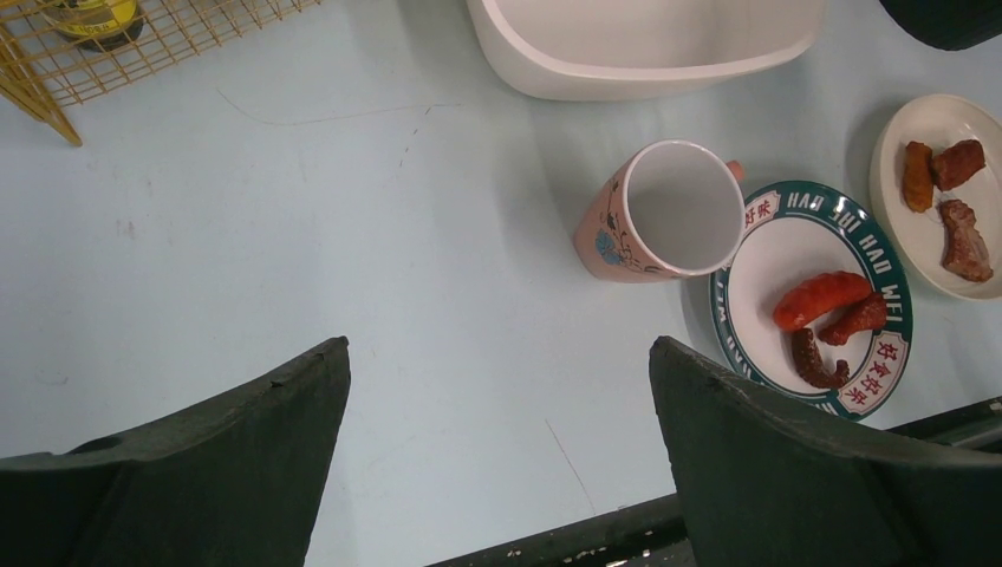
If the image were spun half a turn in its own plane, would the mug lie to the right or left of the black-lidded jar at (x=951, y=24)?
right
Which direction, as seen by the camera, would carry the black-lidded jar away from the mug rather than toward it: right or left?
right
